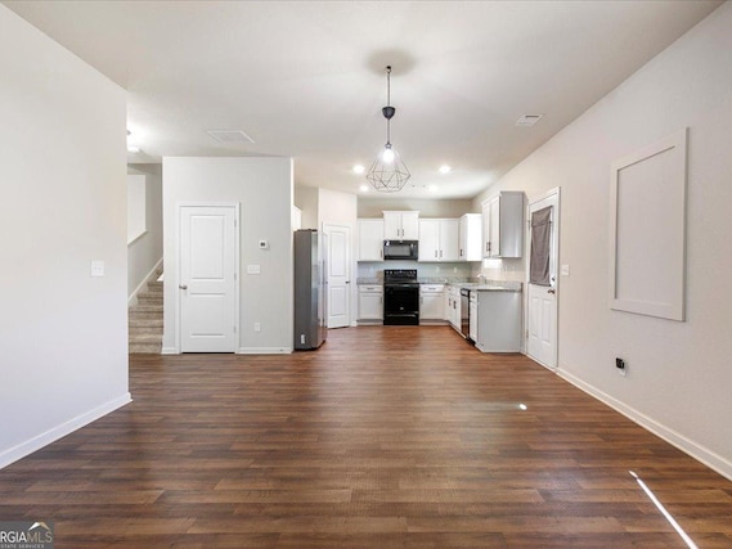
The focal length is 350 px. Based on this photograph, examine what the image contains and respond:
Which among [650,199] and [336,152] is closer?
[650,199]

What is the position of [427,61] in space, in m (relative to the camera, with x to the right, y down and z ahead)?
(0.47, -1.59, 2.62)

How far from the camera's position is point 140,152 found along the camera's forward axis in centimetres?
502

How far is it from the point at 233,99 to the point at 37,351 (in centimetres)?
251

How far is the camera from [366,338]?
6.14 meters

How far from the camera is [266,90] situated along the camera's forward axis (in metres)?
3.16

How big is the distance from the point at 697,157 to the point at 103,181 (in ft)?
14.3

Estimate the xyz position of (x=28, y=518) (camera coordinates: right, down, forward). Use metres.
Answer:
(-1.60, 1.16, 1.77)

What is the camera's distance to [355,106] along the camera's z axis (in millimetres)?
3374

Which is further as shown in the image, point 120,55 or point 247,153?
point 247,153

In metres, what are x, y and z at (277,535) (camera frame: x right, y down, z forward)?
(-0.39, 1.17, 1.60)

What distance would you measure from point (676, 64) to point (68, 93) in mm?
4324

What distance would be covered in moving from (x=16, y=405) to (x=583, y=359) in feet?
14.7

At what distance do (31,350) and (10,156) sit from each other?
1238 mm

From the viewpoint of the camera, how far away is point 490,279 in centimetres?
651

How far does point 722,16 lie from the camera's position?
197 cm

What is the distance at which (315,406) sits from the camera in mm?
3120

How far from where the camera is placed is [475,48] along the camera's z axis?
245 cm

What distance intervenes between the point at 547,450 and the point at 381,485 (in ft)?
3.82

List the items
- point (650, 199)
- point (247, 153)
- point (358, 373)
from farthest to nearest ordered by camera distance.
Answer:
point (247, 153)
point (358, 373)
point (650, 199)

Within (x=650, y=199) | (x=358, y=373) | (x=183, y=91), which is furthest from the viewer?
(x=358, y=373)

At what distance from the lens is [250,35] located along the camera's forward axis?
95.7 inches

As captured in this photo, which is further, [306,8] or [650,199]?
[650,199]
